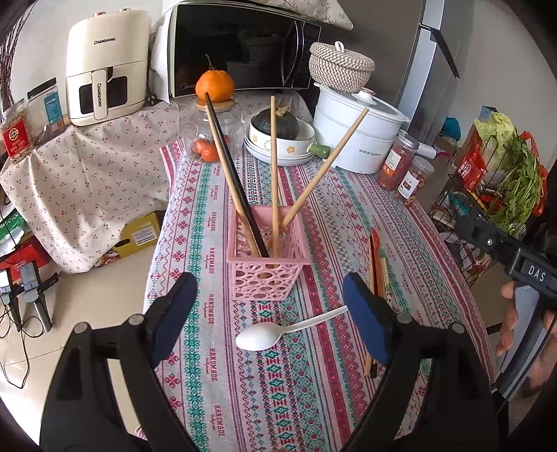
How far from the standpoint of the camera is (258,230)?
0.780ft

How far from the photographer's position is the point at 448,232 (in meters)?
0.48

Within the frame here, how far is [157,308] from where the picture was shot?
7.7 cm

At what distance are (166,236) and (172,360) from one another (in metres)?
0.18

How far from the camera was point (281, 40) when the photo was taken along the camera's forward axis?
441 mm

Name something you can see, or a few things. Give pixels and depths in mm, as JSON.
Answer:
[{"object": "pink perforated basket", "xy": [266, 271], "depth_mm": 206}, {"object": "patterned tablecloth", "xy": [279, 400], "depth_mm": 171}, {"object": "white plastic spoon", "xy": [279, 332], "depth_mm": 220}]

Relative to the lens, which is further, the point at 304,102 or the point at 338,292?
the point at 304,102

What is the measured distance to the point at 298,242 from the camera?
0.22m

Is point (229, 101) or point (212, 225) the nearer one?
point (212, 225)

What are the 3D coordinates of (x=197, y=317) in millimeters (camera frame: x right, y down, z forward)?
(-86, 119, 228)

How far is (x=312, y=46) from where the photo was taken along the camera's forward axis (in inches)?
15.40

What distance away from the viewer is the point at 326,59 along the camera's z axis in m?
0.38

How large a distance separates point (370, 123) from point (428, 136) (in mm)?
811

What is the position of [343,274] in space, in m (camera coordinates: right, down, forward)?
(0.112, 0.084, 0.301)

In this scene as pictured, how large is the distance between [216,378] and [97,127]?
1.855 ft

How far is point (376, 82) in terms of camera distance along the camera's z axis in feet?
1.86

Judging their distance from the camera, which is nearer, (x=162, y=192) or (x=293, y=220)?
(x=293, y=220)

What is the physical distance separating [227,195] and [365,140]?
0.32 m
